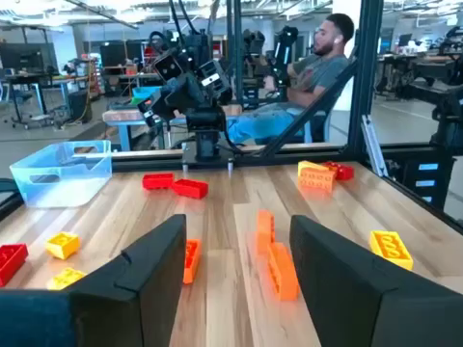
Operator: If someone pokes the left side of the orange block @ (283, 273) from the camera's perspective, does it slide farther or closer with respect to the yellow-orange block @ (388, 246)?
Robot: closer
Operator: Splitting the photo into two halves along a vertical line through the gripper, is the yellow-orange block @ (388, 246) found in the right or left part?
Robot: right
Operator: If a right-to-left scan line sweeps across the photo, does it pass the gripper after or before the orange block @ (283, 273)?
Robot: after
